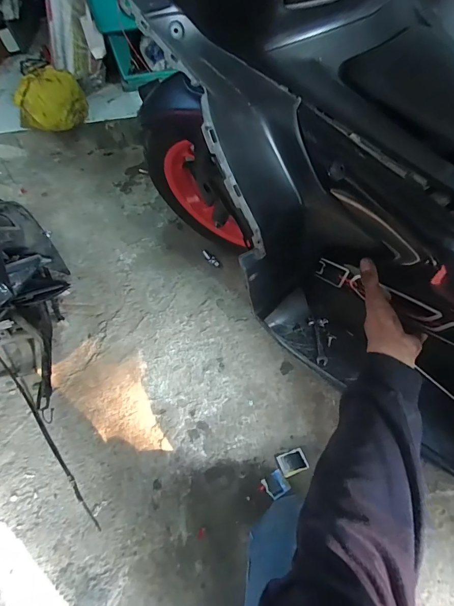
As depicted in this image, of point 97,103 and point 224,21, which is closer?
point 224,21

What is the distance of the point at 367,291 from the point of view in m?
0.48

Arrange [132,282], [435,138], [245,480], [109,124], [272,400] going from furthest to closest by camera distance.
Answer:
1. [109,124]
2. [132,282]
3. [272,400]
4. [245,480]
5. [435,138]

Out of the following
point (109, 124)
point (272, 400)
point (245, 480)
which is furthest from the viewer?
point (109, 124)

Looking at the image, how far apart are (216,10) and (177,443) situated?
0.80 metres

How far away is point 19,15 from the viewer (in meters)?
2.00

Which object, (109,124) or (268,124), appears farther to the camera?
(109,124)

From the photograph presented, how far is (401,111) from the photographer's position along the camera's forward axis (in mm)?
419

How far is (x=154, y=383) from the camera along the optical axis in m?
0.93

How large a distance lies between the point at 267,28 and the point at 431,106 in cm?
21.1

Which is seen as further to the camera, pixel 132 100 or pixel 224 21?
pixel 132 100

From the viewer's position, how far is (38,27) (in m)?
2.10

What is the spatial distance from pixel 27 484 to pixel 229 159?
844mm

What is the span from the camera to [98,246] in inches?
48.72

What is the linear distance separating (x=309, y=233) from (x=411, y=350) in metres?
0.21

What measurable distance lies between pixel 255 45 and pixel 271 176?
15.4 cm

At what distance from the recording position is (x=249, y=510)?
0.76 metres

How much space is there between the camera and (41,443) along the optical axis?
2.858 feet

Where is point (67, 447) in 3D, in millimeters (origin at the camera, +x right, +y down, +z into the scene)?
(-377, 342, 863)

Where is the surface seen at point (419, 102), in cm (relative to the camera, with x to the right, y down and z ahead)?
(22.2, -23.1, 42.0)

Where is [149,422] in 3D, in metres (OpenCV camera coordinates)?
(-0.187, 0.289, 0.881)

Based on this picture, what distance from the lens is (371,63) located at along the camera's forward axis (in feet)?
1.42

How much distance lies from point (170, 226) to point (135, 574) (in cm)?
95.5
